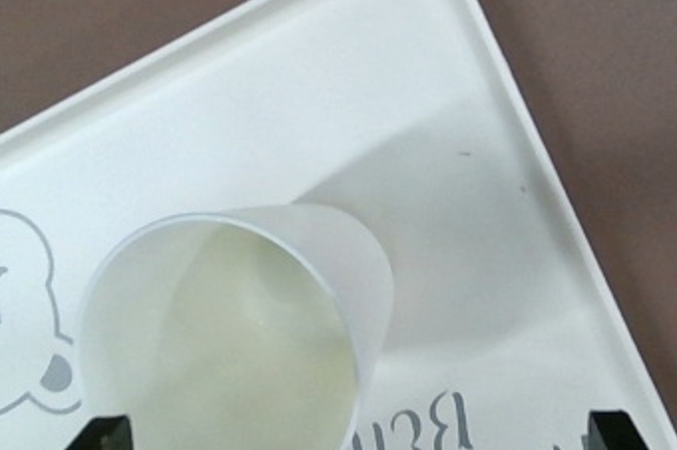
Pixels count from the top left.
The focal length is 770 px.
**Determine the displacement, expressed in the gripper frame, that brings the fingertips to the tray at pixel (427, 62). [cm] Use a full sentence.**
To touch the tray at pixel (427, 62), the robot must shift its gripper 1.7 cm right, 7.6 cm up and 10.0 cm forward.

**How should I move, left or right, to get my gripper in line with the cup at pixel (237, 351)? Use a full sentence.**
The cup at pixel (237, 351) lies to the gripper's left.

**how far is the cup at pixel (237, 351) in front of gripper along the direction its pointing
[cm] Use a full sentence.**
In the gripper's forward direction, the gap from the tips to the cup at pixel (237, 351) measures 9.8 cm.

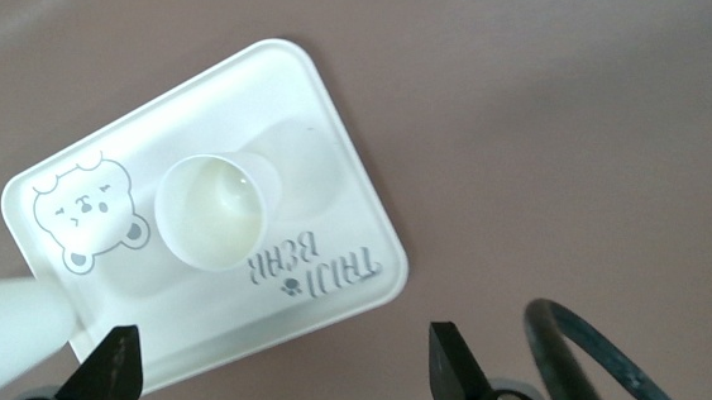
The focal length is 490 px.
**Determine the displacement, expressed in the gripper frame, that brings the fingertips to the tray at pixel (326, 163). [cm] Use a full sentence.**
To touch the tray, the robot must shift its gripper 2.1 cm right, 2.6 cm up and 22.0 cm forward.

